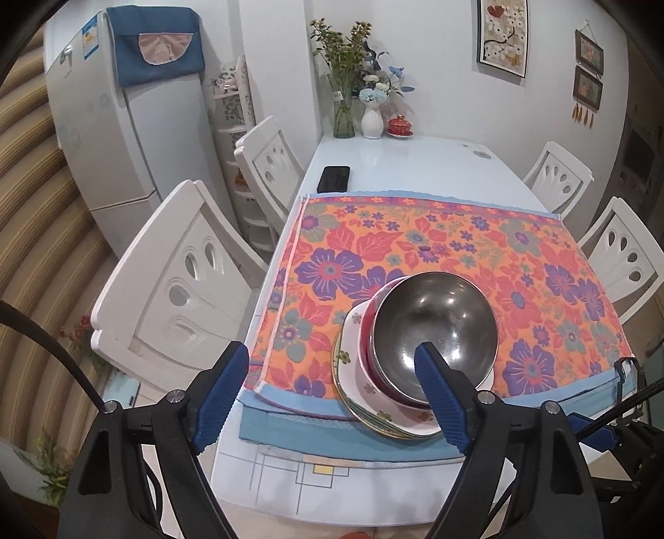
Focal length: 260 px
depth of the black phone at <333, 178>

The black phone at <333, 178> has a depth from the camera of 67.0 centimetres.

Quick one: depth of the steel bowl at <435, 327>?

The z-distance from the camera to the steel bowl at <435, 327> is 22.0 centimetres.

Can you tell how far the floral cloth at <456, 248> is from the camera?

The floral cloth at <456, 248> lies at roughly 45.3 centimetres from the camera.

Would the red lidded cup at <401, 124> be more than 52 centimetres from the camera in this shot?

yes

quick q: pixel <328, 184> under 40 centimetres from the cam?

no

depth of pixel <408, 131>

The camera is separated from pixel <408, 131> by 91.4 centimetres.

